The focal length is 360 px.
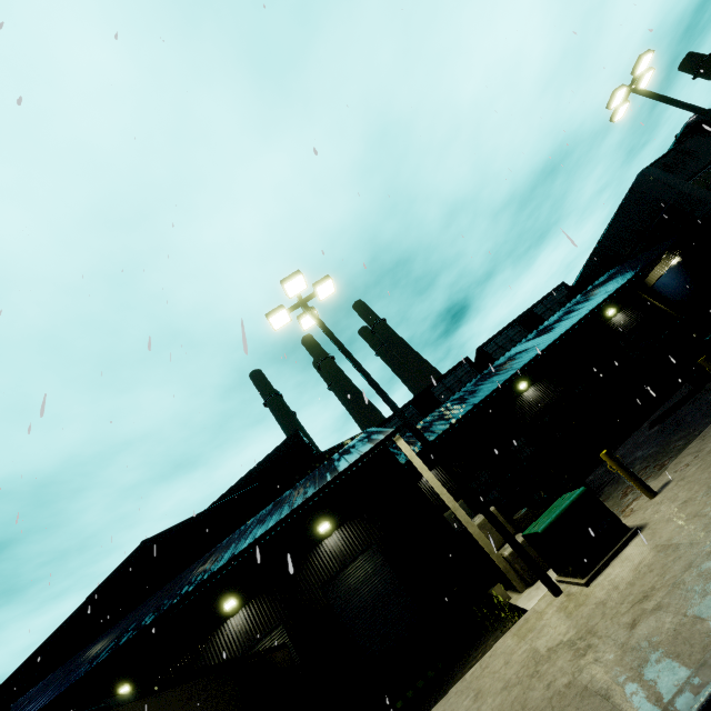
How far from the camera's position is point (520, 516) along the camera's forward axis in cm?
1173

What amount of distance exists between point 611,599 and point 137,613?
54.5 feet

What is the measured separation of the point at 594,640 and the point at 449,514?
1806 cm

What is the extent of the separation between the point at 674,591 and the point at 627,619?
2.34 feet

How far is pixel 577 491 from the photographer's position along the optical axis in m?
7.27

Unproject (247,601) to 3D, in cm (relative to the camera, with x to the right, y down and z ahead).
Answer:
(-475, 1079, 1559)

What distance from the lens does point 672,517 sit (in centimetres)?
612

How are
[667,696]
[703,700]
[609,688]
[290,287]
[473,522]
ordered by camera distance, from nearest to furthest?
[703,700], [667,696], [609,688], [290,287], [473,522]

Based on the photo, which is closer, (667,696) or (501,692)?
(667,696)

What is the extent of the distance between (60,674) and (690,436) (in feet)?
73.8

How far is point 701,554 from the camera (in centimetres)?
461

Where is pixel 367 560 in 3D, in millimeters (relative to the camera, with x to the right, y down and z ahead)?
(524, 9202, 15961)

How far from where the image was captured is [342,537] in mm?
16344

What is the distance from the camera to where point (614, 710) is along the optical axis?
3.54 meters

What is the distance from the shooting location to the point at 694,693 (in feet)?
9.87

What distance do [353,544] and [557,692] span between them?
12735mm

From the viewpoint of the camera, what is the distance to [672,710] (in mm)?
3033

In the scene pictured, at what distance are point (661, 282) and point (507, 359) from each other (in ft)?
45.7

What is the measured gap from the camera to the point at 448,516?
853 inches

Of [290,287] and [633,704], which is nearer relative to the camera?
[633,704]

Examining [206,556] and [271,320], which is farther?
[206,556]

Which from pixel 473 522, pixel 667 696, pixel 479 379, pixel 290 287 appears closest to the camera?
pixel 667 696

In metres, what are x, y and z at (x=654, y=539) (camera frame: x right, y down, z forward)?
(4.99, 3.07, 5.93)
